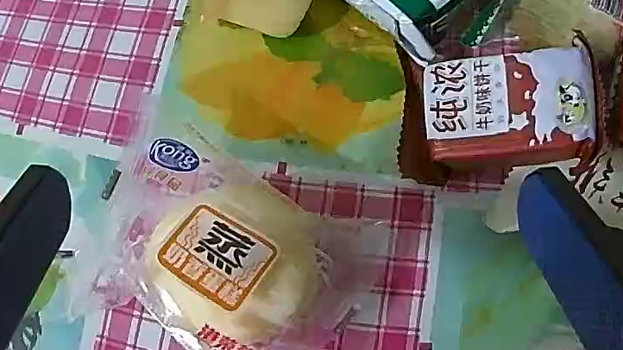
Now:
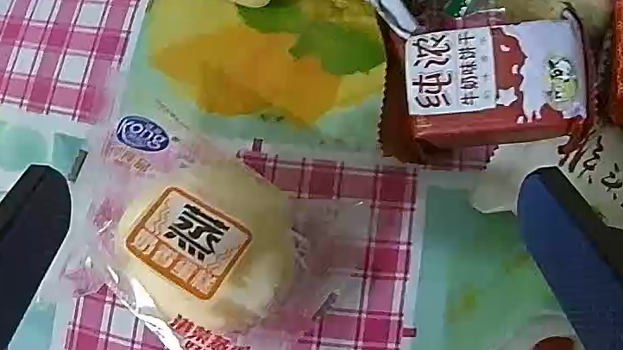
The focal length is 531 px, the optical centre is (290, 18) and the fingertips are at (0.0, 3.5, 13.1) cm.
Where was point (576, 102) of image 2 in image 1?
[586, 125]
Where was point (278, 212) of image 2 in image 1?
[302, 229]
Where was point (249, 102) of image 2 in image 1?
[275, 126]
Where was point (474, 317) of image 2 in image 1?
[488, 332]
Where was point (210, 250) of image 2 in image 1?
[238, 264]
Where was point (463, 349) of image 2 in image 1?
out of view
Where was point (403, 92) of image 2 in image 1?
[421, 117]
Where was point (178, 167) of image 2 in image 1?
[207, 186]
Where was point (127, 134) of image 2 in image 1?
[159, 155]
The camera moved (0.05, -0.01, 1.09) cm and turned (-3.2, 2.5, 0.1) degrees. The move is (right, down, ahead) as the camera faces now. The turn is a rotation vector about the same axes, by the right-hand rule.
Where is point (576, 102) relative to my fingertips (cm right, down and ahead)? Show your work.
Same point in image 1: (586, 125)
Lens distortion: too large to triangulate
Depth by eye ≈ 15.9 cm
Right of the camera ≈ 9.6 cm
Down from the camera ≈ 2.8 cm
From the fingertips = (right, down, depth) − fingertips = (9.6, 2.8, 15.9) − (0.0, 3.5, 13.1) = (9.6, -0.7, 2.8) cm
Between the fingers? no
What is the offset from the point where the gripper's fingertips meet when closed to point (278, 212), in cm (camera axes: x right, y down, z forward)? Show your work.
Same point in image 1: (302, 229)
Lens distortion: too large to triangulate
Depth by eye ≈ 15.9 cm
Right of the camera ≈ -0.4 cm
Down from the camera ≈ 6.1 cm
From the fingertips = (right, down, depth) − fingertips = (-0.4, 6.1, 15.9) − (0.0, 3.5, 13.1) = (-0.4, 2.6, 2.8) cm
Between the fingers? no
